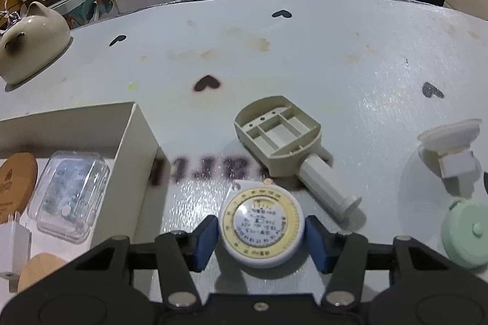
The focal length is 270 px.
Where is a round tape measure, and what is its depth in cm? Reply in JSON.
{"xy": [262, 232], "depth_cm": 12.9}
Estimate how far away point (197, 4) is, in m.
0.391
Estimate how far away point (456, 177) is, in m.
0.176
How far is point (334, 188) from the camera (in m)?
0.160
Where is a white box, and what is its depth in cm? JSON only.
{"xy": [141, 136], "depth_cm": 18.1}
